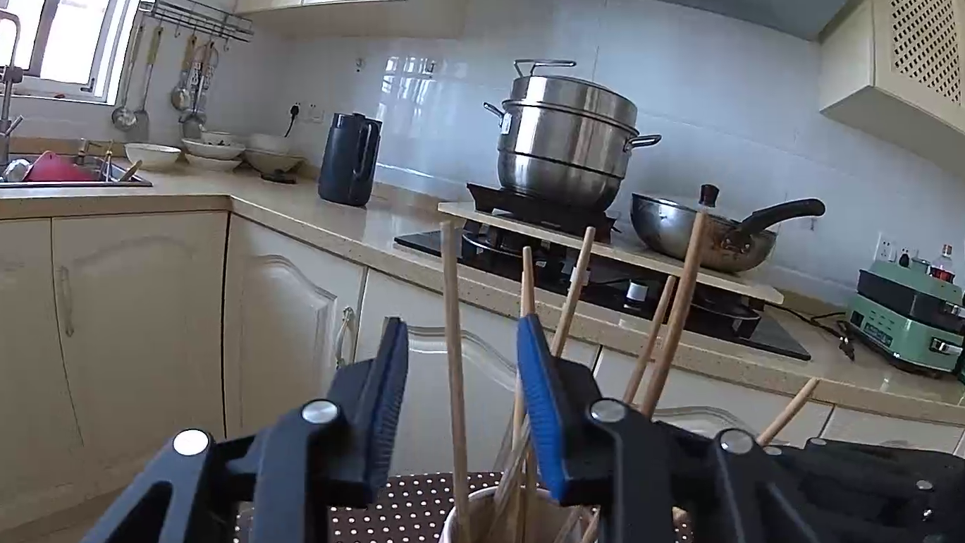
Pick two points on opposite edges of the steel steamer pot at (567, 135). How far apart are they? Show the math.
Real size ~ 30.4 cm
Edge pixels: (506, 100), (620, 183)
Size in the image = sqrt((620 - 506)**2 + (183 - 100)**2) = 141 px
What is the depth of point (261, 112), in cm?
159.9
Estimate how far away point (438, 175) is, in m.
1.443
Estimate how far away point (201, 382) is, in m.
0.923
